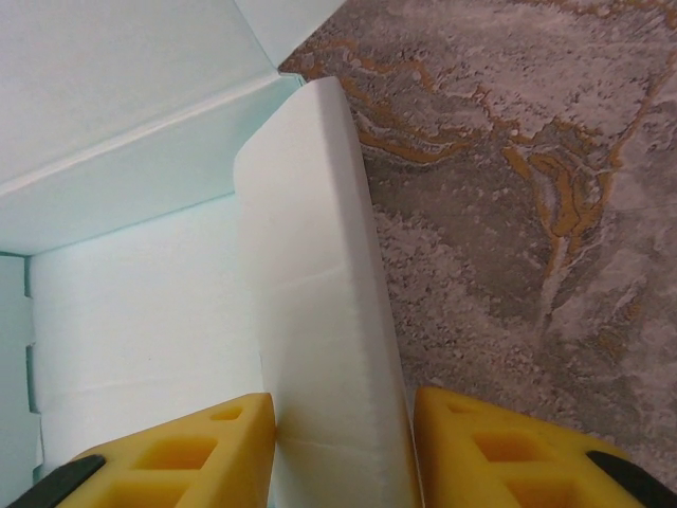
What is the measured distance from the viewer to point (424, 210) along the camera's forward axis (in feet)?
0.377

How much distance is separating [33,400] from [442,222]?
17.0 cm

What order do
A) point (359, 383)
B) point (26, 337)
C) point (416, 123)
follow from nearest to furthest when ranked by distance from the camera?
1. point (359, 383)
2. point (416, 123)
3. point (26, 337)

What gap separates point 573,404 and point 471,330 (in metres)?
0.028

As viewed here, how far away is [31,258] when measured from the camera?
0.540 feet

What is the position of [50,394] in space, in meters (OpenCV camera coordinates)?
(-0.112, 0.054, 0.158)

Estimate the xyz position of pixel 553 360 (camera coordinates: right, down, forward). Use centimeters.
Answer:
(5.2, 2.6, 9.9)

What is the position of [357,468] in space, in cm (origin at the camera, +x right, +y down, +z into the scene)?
(0.3, 3.9, 7.6)

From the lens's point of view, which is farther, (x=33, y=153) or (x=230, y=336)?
(x=230, y=336)

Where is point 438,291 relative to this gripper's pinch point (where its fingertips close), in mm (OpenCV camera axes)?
(25, -25, 18)

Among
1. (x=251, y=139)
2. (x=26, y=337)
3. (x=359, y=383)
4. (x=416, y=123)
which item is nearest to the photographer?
(x=359, y=383)

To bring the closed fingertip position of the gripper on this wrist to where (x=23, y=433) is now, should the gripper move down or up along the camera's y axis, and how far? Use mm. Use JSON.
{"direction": "down", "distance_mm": 33}

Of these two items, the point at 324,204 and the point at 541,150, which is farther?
the point at 541,150

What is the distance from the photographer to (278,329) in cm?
9.0

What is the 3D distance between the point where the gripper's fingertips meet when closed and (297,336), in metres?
0.022

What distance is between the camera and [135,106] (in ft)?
0.283

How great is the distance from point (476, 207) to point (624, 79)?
45 mm

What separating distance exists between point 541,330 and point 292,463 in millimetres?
66

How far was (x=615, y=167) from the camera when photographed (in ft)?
0.321

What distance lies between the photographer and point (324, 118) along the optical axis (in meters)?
0.080

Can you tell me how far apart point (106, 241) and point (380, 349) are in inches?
4.79

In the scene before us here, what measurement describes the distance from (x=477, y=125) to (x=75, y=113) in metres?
0.096

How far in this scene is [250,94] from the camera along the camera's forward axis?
87mm

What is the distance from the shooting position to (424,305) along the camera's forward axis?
11.2 cm

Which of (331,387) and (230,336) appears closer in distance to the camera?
(331,387)

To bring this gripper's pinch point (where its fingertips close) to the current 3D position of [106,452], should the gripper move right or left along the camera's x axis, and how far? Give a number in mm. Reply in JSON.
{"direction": "left", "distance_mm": 39}

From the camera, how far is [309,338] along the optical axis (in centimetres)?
8.3
